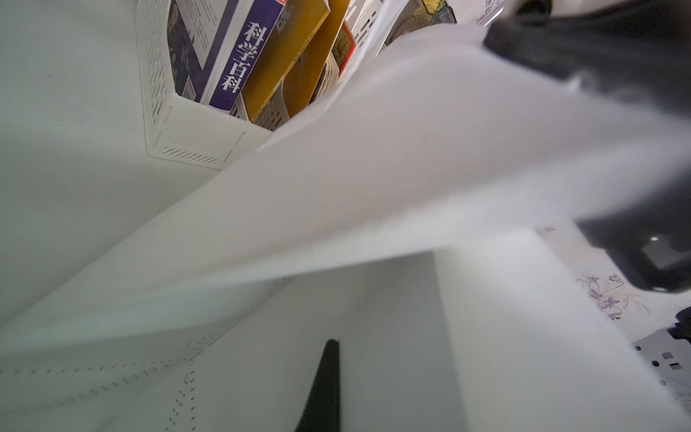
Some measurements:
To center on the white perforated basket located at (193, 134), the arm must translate left.
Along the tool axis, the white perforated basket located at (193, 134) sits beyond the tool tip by 22.7 cm.
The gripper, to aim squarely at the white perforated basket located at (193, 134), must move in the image up.
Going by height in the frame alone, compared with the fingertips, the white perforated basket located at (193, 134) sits higher.
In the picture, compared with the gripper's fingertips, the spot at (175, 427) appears lower.
